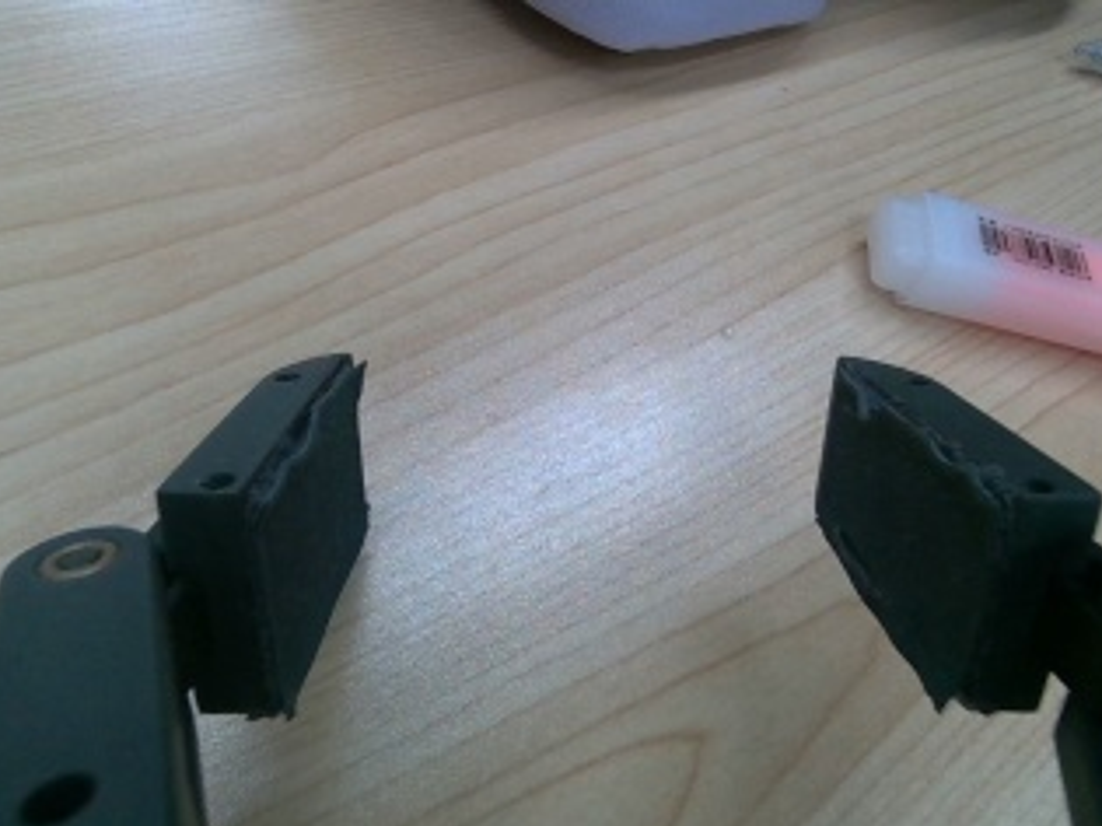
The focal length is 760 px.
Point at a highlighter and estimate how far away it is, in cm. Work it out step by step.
Pixel: (981, 267)
Edge pixels: (1070, 343), (1096, 241)
Apparent size = sqrt((1096 - 1070)**2 + (343 - 241)**2) = 105 px
Real size ~ 2.2 cm
Depth = focal length * real size / apparent size = 760 * 2.2 / 105 = 15.9 cm
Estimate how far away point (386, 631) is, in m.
0.11
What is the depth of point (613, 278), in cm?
14.7
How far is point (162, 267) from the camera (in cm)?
12.9
